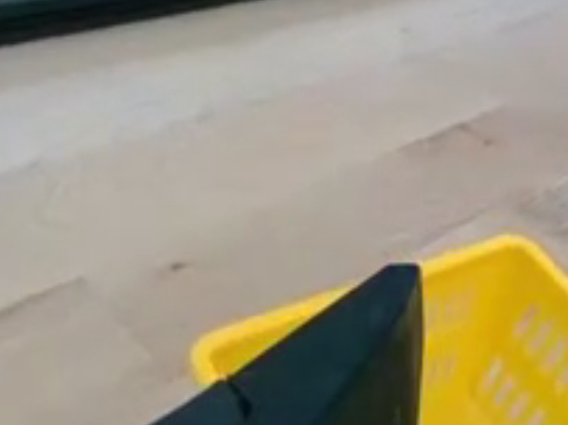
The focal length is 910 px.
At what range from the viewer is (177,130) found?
0.366 metres

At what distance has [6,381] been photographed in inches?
10.82

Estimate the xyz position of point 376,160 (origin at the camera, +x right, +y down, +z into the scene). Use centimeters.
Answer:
(3.9, -2.1, 37.9)

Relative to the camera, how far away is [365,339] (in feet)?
0.282

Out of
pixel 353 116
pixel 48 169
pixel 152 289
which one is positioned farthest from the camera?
pixel 353 116

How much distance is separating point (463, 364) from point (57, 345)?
0.120 meters

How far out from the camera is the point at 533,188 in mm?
388

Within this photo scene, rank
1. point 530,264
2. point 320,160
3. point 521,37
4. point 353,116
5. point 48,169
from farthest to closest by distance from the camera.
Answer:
1. point 521,37
2. point 353,116
3. point 320,160
4. point 48,169
5. point 530,264

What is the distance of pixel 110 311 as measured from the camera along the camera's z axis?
29.8cm

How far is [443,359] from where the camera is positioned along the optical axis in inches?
11.28

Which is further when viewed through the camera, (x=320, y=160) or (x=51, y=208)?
(x=320, y=160)

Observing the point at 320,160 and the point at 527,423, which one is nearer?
the point at 527,423

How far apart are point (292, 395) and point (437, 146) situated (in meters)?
0.328

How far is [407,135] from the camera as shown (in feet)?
1.296

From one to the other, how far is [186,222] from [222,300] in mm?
36

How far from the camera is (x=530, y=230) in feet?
1.204

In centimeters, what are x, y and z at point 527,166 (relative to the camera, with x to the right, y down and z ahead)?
(10.9, -2.0, 39.9)

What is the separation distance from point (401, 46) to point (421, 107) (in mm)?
50

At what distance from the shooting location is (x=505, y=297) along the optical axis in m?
0.277

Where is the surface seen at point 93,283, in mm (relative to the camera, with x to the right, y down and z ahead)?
(-55, 21, 305)

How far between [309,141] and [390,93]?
58 mm

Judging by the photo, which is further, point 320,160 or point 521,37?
point 521,37
